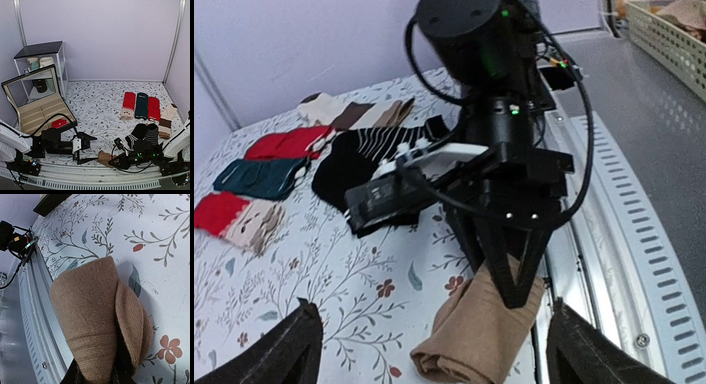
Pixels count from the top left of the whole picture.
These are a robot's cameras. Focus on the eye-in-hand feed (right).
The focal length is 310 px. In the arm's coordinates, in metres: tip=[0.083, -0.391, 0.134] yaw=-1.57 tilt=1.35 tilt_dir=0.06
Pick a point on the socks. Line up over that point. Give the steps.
Socks: pixel (470, 341)
Spot straight below the gripper: (472, 374)
Error right in the image ≈ 0.001 m
Error up in the image ≈ 0.020 m
Image right, in the arm's axes = (cos(yaw), sin(yaw)) = (cos(-1.57), sin(-1.57)) = (0.001, -1.000)
Image up, in the arm's axes = (-sin(yaw), cos(yaw)) = (1.000, 0.001)
Move = error right × image right + error up × image up = 0.001 × (0.001, -1.000) + 0.020 × (1.000, 0.001) = (0.020, -0.001) m
New position = tip + move = (0.083, -0.391) + (0.020, -0.001) = (0.103, -0.392) m
Length of the move = √(0.020² + (-0.001)²) = 0.02002 m
Lined up already (within 0.02 m)? 0.02002 ≥ 0.02, so no
